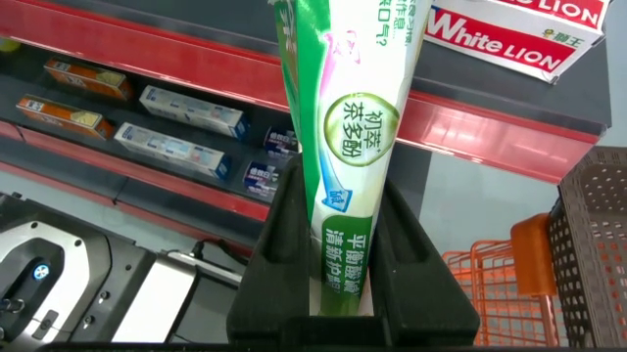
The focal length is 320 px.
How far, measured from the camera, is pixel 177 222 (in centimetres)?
104.0

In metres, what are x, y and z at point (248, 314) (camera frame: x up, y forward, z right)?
(-0.029, 0.068, -0.013)

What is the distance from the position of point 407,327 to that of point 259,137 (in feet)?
2.08

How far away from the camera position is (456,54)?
23.0cm

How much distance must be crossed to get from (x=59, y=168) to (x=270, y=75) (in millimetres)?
1204

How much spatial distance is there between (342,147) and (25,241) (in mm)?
451

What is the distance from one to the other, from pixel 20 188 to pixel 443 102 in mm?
1501

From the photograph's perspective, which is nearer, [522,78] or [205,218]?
[522,78]

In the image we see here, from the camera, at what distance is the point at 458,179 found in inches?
43.64

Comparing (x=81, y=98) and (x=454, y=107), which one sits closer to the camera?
(x=454, y=107)

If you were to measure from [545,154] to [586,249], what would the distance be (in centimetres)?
8.6

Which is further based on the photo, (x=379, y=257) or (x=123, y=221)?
(x=123, y=221)

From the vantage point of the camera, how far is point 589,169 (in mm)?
268

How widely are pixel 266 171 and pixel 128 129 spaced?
0.29 meters

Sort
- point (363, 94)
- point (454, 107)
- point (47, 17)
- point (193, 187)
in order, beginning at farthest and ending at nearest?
1. point (193, 187)
2. point (47, 17)
3. point (454, 107)
4. point (363, 94)

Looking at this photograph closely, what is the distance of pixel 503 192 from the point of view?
1089 millimetres

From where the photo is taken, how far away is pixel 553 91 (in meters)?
0.22

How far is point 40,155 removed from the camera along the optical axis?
44.04 inches

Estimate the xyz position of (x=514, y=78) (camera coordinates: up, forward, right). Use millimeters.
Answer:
(68, 221, 141)

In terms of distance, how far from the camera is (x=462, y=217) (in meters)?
1.07

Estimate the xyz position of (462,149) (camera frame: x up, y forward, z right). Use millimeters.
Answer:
(20, 234, 111)

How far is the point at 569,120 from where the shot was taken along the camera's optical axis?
208 mm

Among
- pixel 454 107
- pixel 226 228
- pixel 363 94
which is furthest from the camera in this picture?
pixel 226 228
